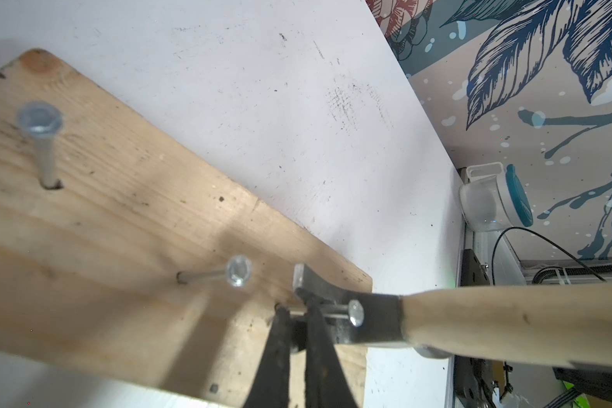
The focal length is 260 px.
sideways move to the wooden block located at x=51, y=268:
left 0.072 m
